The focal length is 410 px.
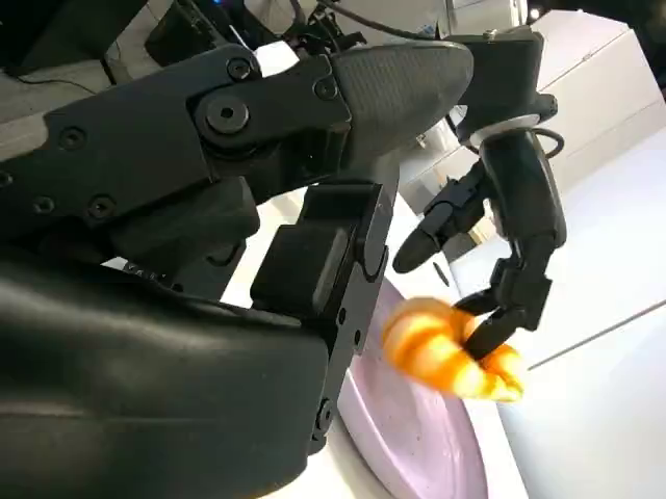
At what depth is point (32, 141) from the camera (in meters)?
0.056

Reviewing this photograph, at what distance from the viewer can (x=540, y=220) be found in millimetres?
269

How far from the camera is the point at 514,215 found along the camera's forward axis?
27.4cm

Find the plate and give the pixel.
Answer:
[416,442]

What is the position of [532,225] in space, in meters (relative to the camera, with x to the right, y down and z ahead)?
(0.133, -0.019, 0.270)

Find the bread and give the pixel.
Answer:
(447,352)

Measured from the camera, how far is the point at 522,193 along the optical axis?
271mm

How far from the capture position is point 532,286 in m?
0.274

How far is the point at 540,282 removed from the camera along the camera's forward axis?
0.274m

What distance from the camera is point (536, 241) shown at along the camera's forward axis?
0.271 m

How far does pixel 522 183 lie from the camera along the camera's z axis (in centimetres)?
27.1
